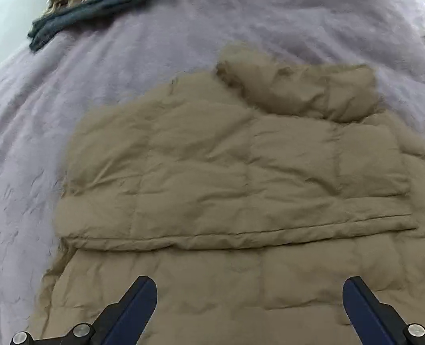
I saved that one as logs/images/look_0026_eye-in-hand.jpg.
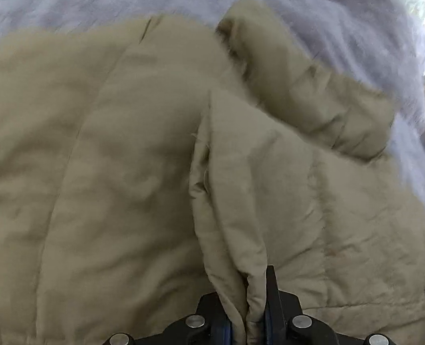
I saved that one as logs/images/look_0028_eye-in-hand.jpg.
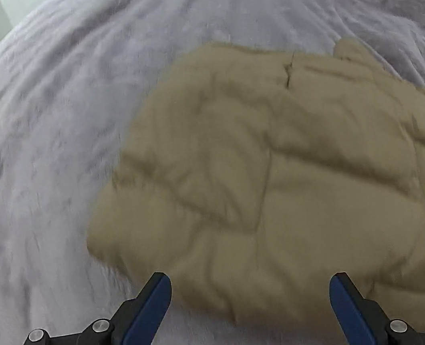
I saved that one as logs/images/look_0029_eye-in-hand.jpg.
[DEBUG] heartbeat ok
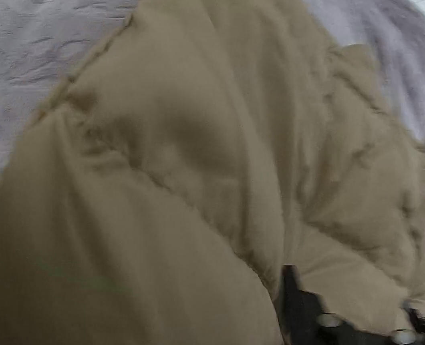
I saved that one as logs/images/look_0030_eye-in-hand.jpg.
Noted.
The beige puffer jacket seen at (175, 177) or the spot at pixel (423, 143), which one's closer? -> the beige puffer jacket seen at (175, 177)
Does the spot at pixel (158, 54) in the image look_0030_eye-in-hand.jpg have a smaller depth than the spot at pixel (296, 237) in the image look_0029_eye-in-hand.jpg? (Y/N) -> Y
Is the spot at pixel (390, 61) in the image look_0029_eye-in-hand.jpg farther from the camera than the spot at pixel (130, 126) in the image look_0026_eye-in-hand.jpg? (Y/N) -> Y
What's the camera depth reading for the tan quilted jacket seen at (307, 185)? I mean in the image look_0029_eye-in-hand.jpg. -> 14.8 centimetres
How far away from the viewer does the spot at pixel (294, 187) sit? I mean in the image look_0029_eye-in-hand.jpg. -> 15.1 centimetres
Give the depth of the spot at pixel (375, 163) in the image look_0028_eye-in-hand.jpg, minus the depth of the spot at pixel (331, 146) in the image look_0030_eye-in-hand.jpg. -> 6.0 centimetres
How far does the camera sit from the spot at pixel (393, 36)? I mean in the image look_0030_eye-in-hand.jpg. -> 49.4 centimetres
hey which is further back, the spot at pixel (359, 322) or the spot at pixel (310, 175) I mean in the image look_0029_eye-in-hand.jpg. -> the spot at pixel (310, 175)
